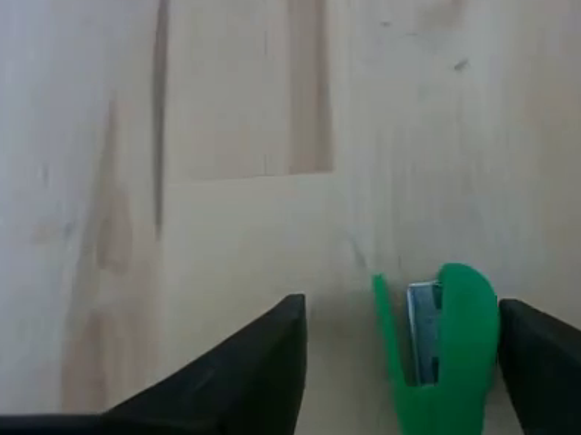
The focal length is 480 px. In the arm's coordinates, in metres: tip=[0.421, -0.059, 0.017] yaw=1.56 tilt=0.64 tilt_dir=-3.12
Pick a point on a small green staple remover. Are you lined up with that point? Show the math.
Small green staple remover: pixel (447, 357)
Where the gripper would land if lowered vertically: (404, 316)
Offset right in the image ≈ 0.008 m
Offset up in the image ≈ -0.009 m
Image right, in the arm's axes = (cos(yaw), sin(yaw)) = (cos(1.56), sin(1.56)) = (0.011, 1.000)
Image up, in the arm's axes = (-sin(yaw), cos(yaw)) = (-1.000, 0.011)
Move = offset right × image right + offset up × image up = 0.008 × (0.011, 1.000) + (-0.009) × (-1.000, 0.011) = (0.009, 0.008) m
Goal = tip + move = (0.421, -0.059) + (0.009, 0.008) = (0.430, -0.051) m
Distance to move = √(0.009² + 0.008²) = 0.012 m
Lined up (within 0.02 m)? 0.012 < 0.02, so yes
